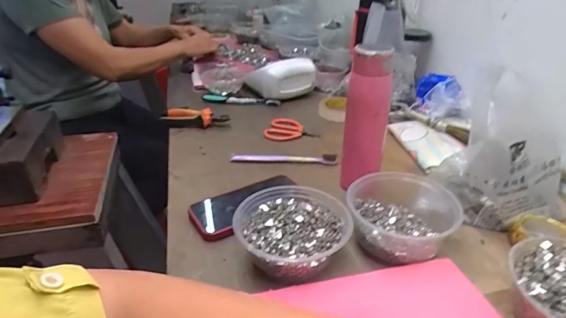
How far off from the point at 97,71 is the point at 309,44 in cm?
60.3

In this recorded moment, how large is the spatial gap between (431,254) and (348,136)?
202mm

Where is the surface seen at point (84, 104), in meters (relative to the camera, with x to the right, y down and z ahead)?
(-0.580, -0.160, 1.127)

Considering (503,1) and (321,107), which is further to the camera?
(321,107)

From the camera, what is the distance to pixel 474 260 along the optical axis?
478 millimetres

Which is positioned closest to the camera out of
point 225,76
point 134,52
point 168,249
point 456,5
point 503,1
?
point 168,249

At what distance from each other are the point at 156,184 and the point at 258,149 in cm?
49.0

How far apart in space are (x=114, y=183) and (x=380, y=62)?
0.640m

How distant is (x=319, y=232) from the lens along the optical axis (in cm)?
45.1

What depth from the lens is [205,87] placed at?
0.966 metres

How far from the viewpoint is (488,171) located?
1.591 feet

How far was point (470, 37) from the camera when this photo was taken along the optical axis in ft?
2.672

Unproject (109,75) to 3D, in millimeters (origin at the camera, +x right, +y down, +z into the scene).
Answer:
(-484, -232, 1076)

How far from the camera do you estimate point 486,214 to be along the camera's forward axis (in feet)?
1.743

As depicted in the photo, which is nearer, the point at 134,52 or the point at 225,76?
the point at 134,52

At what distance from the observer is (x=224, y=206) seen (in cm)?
54.8

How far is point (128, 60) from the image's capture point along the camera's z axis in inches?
40.59

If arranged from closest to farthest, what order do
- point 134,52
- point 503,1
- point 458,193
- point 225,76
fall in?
1. point 458,193
2. point 503,1
3. point 134,52
4. point 225,76

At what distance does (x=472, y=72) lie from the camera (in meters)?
0.803

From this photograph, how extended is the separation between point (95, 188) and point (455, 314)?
0.599 meters

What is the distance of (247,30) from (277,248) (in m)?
1.175

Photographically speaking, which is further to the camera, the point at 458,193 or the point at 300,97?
the point at 300,97

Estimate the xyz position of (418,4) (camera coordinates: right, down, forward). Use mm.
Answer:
(345, -395, 984)
